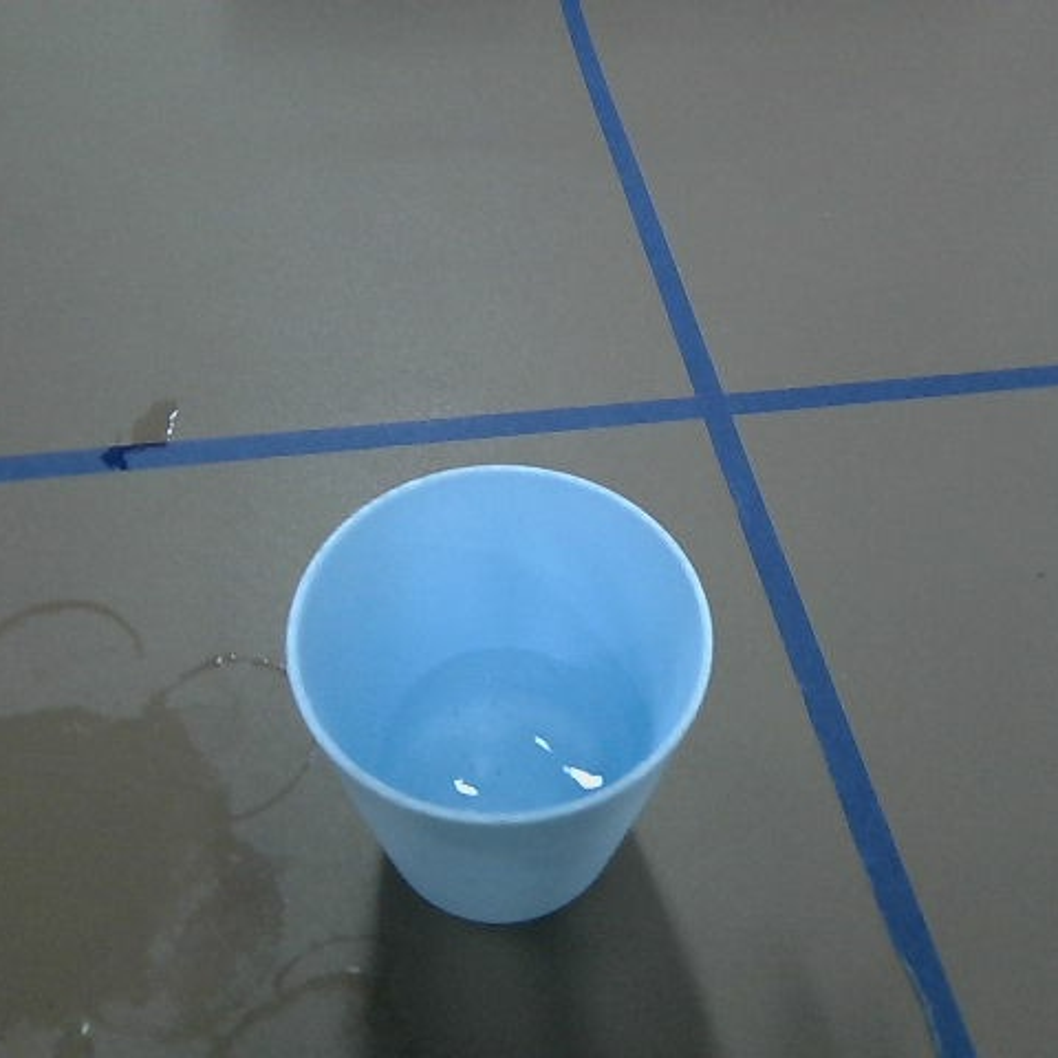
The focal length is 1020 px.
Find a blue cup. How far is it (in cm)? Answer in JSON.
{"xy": [499, 633], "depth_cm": 24.5}
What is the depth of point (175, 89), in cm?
43.2
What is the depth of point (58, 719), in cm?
25.5
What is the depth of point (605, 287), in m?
0.380
